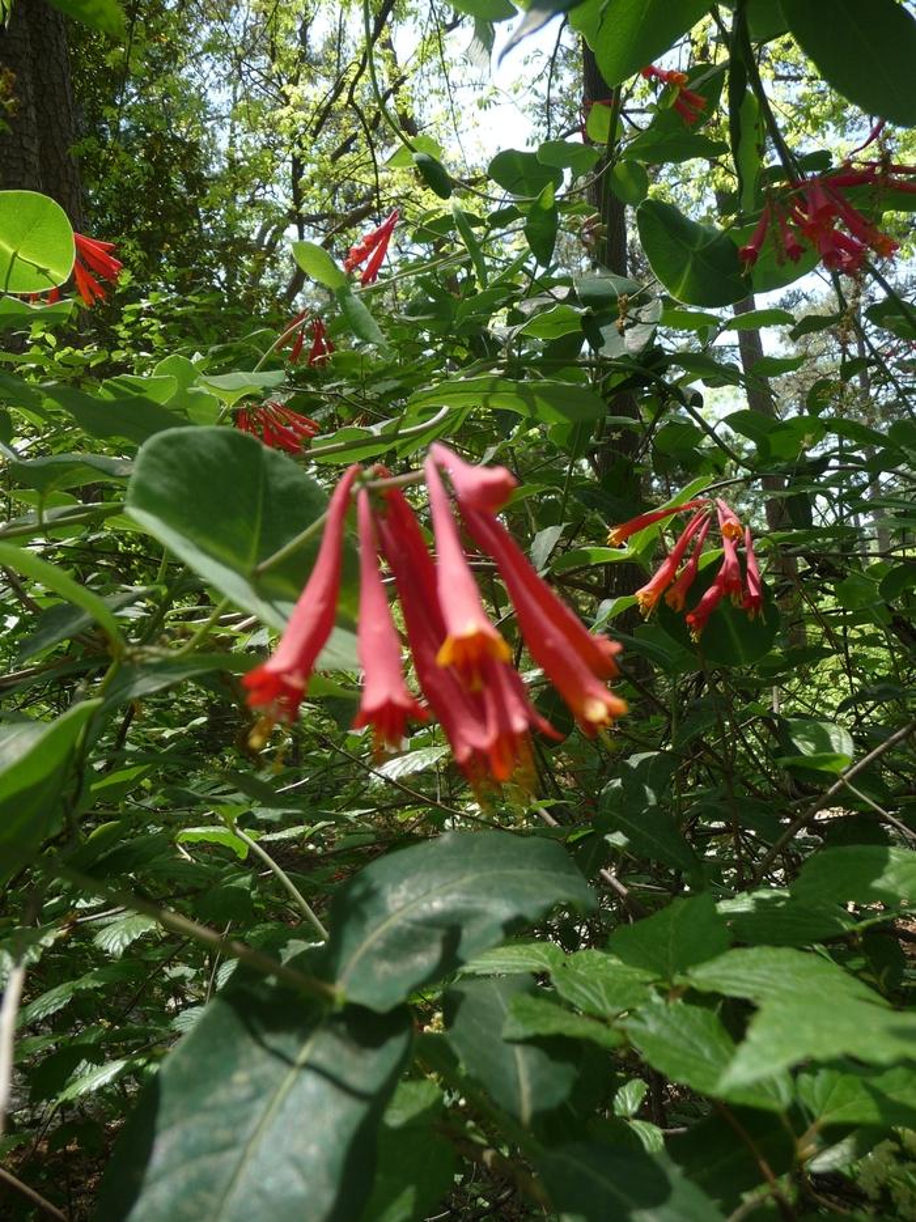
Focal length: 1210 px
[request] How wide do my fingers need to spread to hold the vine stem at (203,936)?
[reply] 0.003 meters
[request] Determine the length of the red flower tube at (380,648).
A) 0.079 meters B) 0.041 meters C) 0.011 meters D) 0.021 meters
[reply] B
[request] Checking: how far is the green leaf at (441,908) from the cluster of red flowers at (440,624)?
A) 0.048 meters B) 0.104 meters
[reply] A
